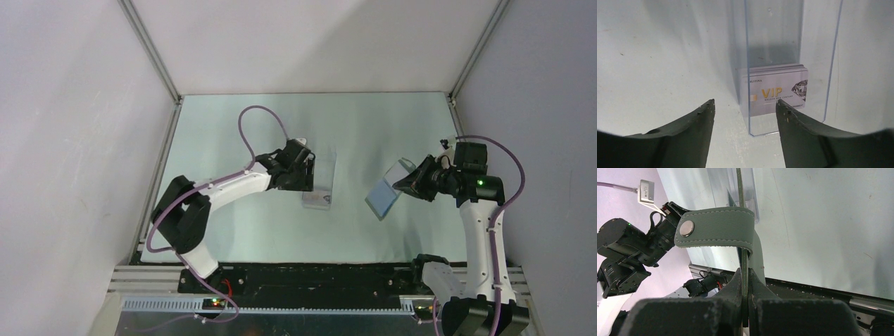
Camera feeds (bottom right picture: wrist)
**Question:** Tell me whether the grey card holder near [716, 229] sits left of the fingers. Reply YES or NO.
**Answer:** YES.

